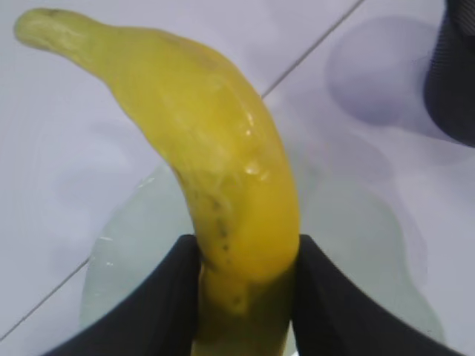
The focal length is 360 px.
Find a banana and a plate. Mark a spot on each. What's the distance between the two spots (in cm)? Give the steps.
Banana: at (215, 156), depth ≈ 8.9 cm
Plate: at (356, 245), depth ≈ 24.4 cm
Offset in the image plane ≈ 10.1 cm
Depth offset = 24.4 − 8.9 = 15.5 cm
Total distance = √(offset in the image plane² + depth offset²) = √(10.1² + 15.5²) = 18.5 cm
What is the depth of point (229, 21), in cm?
31.1
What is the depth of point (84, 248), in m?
0.311
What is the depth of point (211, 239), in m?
0.097
